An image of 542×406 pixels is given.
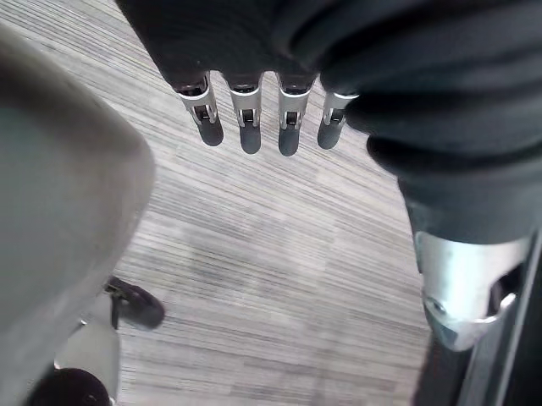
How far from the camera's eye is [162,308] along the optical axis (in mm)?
552

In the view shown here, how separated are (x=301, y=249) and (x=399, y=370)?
0.517 metres

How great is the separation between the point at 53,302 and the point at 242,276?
1.591ft

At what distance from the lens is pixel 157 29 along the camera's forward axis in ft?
0.226

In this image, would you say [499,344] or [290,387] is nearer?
[290,387]

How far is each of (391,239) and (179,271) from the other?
1.874ft

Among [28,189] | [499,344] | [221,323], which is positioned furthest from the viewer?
[499,344]

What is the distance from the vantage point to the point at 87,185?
0.145 m

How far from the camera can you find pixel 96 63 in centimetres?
47.8

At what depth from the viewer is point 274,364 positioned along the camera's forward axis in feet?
2.149

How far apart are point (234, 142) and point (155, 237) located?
26.6cm

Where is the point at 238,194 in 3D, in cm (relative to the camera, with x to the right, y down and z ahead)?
(-9.5, -3.6, 59.5)

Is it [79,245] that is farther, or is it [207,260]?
[207,260]

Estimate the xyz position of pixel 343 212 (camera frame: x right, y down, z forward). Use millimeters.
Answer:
(169, 6, 688)

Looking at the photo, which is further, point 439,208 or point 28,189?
point 28,189

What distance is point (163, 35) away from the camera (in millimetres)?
72

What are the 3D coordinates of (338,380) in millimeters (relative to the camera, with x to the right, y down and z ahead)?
(163, 476, 727)

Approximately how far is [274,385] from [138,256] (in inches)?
18.27

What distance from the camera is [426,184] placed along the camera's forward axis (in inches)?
2.57

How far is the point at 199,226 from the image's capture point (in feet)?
1.867

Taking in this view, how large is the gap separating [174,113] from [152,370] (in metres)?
0.546

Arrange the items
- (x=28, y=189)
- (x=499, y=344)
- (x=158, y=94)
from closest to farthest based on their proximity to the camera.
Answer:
(x=28, y=189)
(x=158, y=94)
(x=499, y=344)

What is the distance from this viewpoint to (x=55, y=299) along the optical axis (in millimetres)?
136
